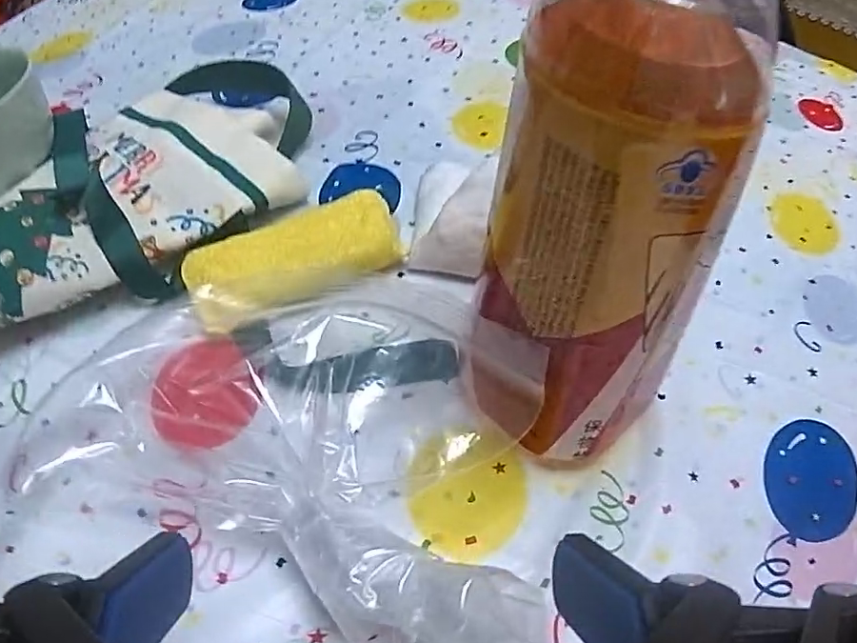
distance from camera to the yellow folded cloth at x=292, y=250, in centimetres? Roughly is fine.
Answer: about 27 cm
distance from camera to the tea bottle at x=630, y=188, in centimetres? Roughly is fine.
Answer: about 15 cm
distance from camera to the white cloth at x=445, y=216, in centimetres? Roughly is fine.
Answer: about 28 cm
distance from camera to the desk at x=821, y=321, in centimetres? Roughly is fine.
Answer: about 27 cm
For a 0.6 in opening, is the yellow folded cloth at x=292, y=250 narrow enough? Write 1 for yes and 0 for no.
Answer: 0
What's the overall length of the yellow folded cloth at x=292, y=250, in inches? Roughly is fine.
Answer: about 3 in
